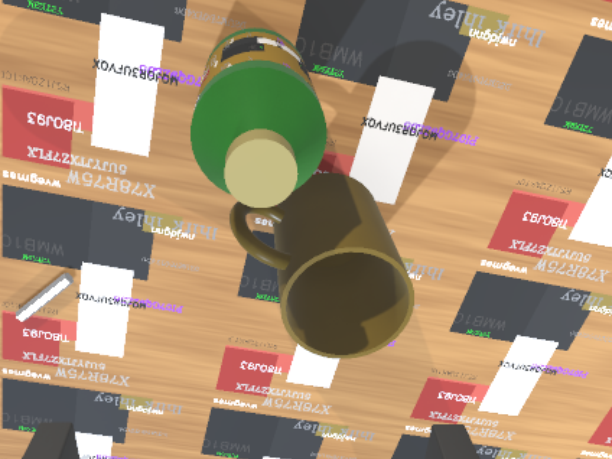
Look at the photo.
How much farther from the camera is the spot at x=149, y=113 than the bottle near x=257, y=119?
5.1 inches
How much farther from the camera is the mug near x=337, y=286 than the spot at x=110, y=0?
2.6 inches
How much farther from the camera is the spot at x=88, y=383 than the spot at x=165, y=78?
4.0 inches
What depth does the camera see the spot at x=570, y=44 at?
15.6 inches
